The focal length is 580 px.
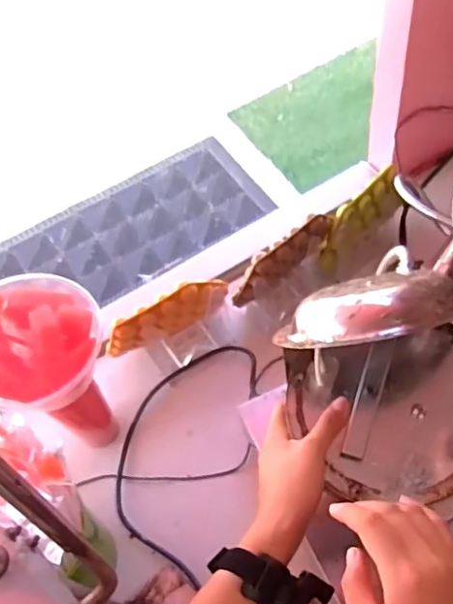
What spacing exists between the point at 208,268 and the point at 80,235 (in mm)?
1545

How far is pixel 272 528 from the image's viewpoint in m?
0.429

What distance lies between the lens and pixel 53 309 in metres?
0.649

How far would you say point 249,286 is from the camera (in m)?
0.789

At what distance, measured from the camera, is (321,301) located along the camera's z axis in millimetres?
519

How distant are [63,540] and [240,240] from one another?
0.682 meters

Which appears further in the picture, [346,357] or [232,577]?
[346,357]

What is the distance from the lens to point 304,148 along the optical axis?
2.606 metres

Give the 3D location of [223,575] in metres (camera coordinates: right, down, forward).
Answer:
(-0.004, 0.205, 0.408)

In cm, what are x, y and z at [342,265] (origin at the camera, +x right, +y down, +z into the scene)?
(17.6, -4.8, 88.7)

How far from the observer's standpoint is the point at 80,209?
2.510 metres

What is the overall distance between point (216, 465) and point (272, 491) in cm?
32.2

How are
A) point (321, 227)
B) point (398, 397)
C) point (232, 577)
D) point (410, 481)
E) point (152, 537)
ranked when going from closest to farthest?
point (232, 577)
point (410, 481)
point (398, 397)
point (152, 537)
point (321, 227)

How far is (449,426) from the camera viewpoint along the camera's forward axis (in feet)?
2.026

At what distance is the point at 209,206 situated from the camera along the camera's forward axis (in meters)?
2.431

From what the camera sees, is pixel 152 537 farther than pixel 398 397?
Yes

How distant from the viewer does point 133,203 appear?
2491mm

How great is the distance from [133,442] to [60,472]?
0.256m

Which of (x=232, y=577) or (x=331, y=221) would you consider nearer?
(x=232, y=577)

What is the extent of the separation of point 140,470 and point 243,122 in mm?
2149

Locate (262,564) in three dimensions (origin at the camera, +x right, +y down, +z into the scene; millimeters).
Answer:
(26, 199, 411)

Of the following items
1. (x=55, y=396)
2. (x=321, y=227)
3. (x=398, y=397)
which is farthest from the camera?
(x=321, y=227)

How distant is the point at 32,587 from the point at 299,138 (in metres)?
2.407
